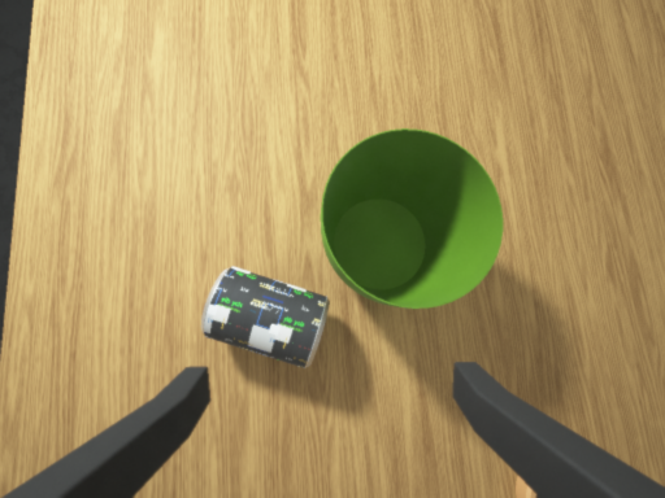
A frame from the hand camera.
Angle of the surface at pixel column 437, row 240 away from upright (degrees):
16
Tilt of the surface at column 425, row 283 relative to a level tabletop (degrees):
76
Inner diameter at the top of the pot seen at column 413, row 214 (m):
0.148
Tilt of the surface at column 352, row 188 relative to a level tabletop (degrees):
77
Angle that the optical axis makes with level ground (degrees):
79
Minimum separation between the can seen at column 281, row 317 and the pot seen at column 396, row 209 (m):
0.024
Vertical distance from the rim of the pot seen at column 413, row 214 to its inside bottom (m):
0.126
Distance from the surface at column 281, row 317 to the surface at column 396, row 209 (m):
0.194
